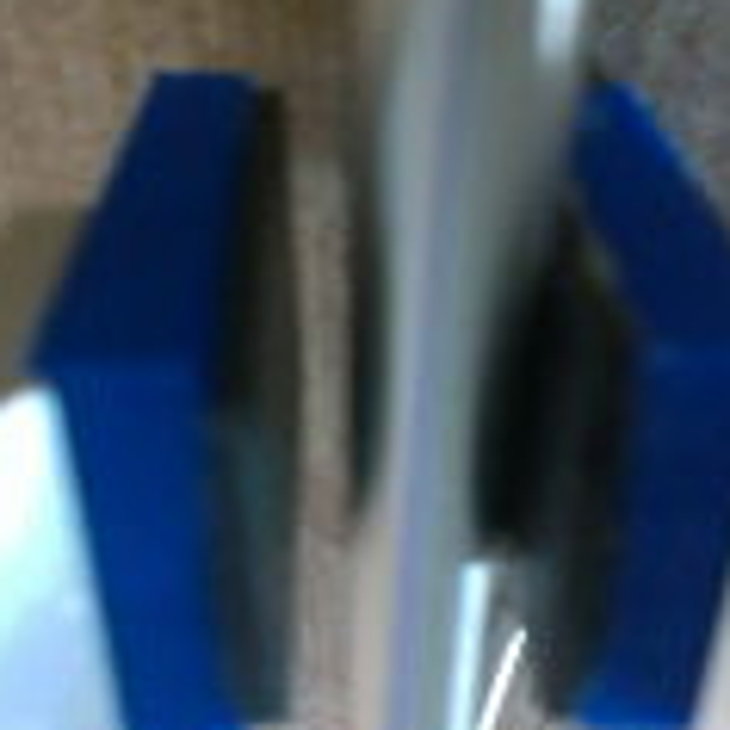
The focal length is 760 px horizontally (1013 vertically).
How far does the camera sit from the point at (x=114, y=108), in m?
Roughly 0.081 meters from the viewpoint.

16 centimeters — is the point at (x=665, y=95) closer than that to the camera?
yes

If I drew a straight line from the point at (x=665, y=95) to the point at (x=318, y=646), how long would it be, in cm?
It comes to 8.4 centimeters.

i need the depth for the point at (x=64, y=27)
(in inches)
Roughly 3.0 inches.

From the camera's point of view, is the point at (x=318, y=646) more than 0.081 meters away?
yes

